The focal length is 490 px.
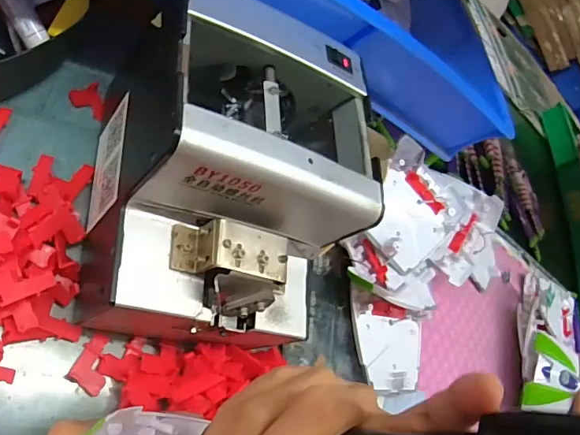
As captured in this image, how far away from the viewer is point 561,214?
998mm

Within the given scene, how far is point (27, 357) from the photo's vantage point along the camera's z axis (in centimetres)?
25.0

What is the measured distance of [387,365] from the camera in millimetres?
411

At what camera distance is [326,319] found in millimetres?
413

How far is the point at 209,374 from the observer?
286 millimetres

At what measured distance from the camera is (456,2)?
0.455 meters

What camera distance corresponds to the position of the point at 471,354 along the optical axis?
55.3 centimetres

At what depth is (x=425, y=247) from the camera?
451mm
